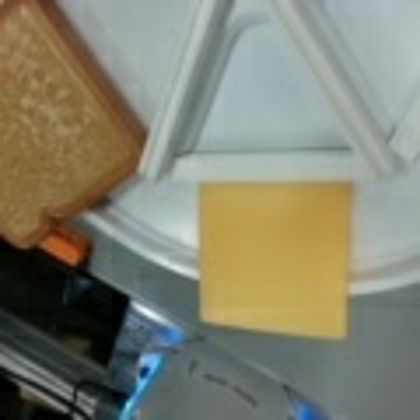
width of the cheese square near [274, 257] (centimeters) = 6.2
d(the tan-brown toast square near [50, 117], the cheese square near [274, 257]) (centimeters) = 10.8
